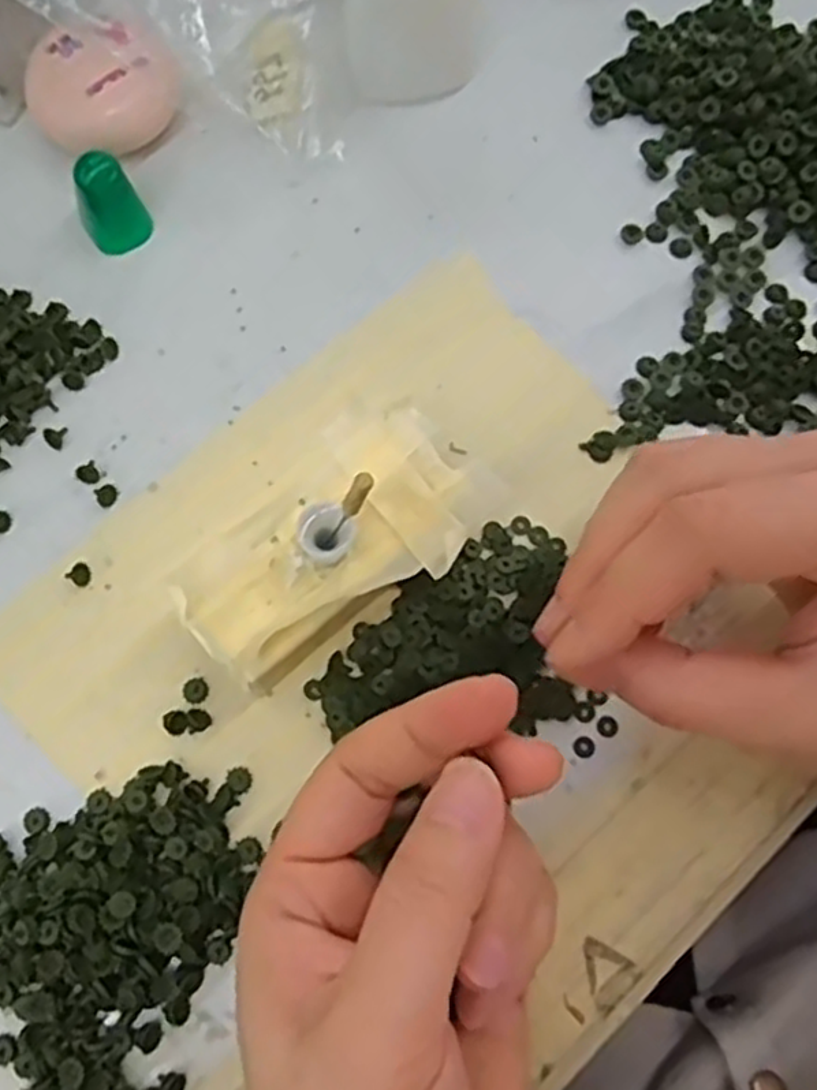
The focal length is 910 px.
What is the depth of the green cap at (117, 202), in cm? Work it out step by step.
Edge pixels: (79, 156), (136, 249)
Physical size: about 3.4 cm
Size in the image = sqrt((136 - 79)^2 + (249 - 156)^2) = 109 px
Depth = focal length * physical size / size in the image = 910 * 3.4 / 109 = 28.4 cm
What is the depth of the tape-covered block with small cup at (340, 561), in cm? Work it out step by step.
Edge pixels: (207, 653), (443, 439)
Physical size: about 8.8 cm
Size in the image = sqrt((443 - 207)^2 + (653 - 439)^2) = 319 px
Depth = focal length * physical size / size in the image = 910 * 8.8 / 319 = 25.1 cm
